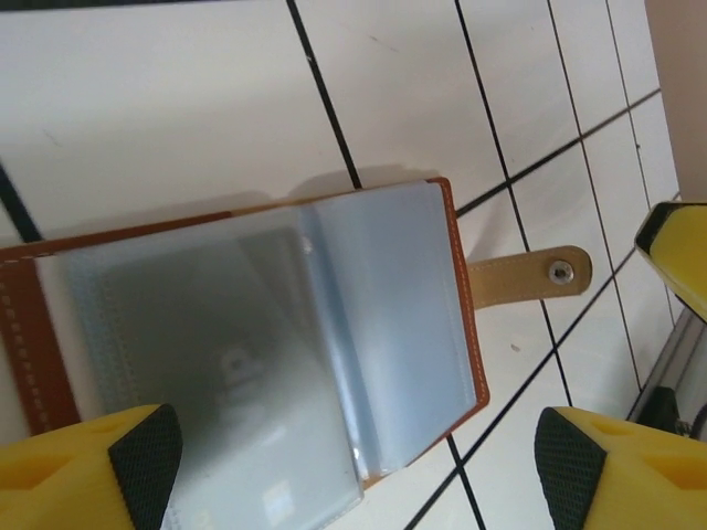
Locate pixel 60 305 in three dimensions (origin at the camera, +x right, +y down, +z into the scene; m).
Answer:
(-0.065, 0.008, 0.097)

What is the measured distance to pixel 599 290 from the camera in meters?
0.292

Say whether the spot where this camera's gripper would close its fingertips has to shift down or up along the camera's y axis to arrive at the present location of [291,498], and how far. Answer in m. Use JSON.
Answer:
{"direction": "down", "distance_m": 0.033}

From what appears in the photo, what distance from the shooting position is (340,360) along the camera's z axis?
0.461 ft

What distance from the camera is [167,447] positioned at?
8.9 cm

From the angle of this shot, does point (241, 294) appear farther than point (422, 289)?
No

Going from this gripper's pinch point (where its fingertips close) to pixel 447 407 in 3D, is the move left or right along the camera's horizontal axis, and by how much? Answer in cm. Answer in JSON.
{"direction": "right", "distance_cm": 3.6}

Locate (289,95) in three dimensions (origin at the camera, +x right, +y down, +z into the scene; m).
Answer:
(-0.021, -0.057, 0.145)

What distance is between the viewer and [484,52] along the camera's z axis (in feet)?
0.720

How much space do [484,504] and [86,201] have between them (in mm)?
202

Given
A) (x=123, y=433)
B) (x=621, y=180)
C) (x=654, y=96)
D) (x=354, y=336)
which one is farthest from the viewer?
(x=654, y=96)

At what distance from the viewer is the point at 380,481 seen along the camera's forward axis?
0.162 meters

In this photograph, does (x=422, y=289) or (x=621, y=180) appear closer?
(x=422, y=289)

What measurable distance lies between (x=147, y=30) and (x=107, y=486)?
4.42 inches

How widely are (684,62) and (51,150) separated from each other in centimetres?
52.4

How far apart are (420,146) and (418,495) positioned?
143 mm

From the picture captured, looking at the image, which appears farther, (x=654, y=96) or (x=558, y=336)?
(x=654, y=96)

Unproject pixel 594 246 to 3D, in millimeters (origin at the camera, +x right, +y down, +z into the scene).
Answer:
(163, -14, 291)

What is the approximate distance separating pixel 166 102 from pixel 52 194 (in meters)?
0.039

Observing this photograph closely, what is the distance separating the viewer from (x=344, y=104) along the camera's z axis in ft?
0.525

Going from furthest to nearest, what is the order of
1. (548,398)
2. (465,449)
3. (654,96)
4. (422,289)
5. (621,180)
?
(654,96) → (621,180) → (548,398) → (465,449) → (422,289)

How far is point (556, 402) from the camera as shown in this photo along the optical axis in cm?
24.7

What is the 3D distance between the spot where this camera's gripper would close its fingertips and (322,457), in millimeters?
47

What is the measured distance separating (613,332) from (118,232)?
31.6cm

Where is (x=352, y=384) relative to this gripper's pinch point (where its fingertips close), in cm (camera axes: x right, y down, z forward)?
(-0.1, 0.4, 4.9)

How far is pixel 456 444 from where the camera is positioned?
0.191m

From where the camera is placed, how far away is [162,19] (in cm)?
12.1
